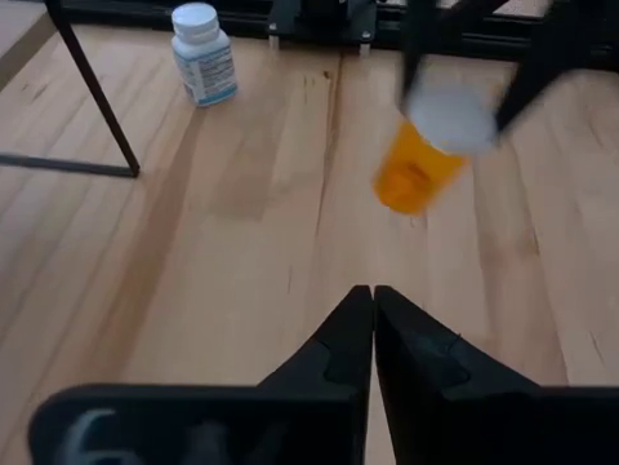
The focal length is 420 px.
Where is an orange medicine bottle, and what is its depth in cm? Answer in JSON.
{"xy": [445, 134], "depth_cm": 19.0}
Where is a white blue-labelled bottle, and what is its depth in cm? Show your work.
Pixel: (201, 44)
Opposite edges: (175, 60), (230, 46)
Apparent size = sqrt((230 - 175)^2 + (60 - 46)^2) = 57 px
Physical size: about 5.2 cm
Distance from the camera = focal length * physical size / apparent size = 420 * 5.2 / 57 = 38.3 cm
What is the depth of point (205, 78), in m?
0.40
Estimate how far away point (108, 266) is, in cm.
31.4
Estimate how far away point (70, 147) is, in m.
0.38
